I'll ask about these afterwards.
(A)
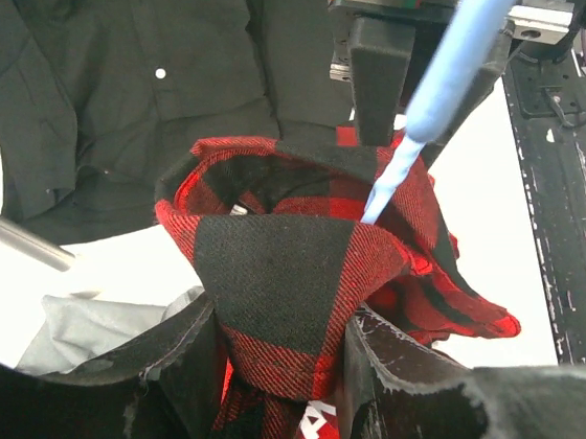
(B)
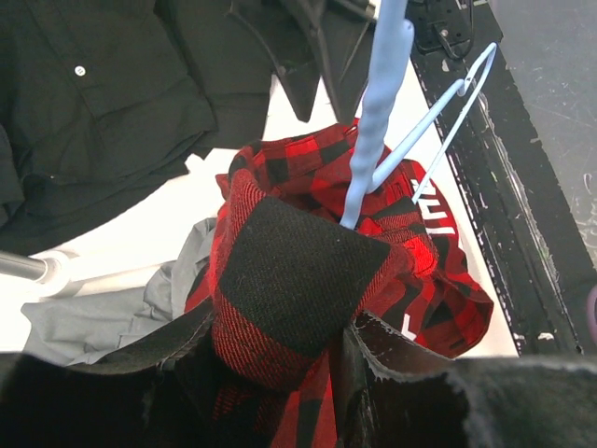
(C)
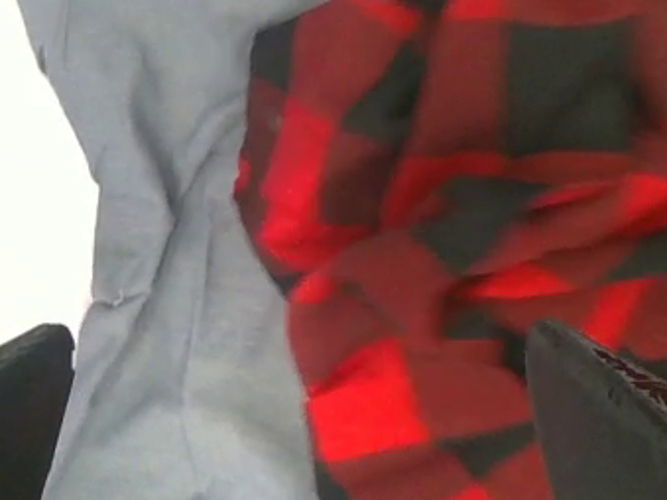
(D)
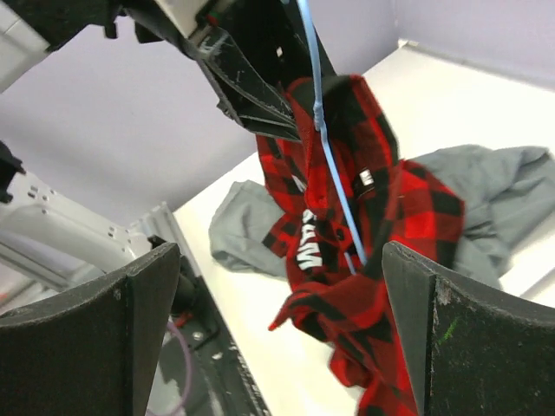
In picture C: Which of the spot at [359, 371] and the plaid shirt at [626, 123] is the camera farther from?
spot at [359, 371]
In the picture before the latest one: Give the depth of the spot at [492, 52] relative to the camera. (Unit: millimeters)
208
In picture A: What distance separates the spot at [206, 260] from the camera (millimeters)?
111
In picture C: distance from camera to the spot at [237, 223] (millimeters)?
334
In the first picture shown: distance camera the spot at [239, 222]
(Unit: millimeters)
111
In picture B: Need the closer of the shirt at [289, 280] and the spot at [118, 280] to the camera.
shirt at [289, 280]
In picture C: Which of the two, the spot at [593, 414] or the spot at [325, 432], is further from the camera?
spot at [325, 432]
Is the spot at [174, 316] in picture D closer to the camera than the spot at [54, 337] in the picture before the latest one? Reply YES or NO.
NO.
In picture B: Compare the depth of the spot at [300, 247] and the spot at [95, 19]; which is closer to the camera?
spot at [300, 247]
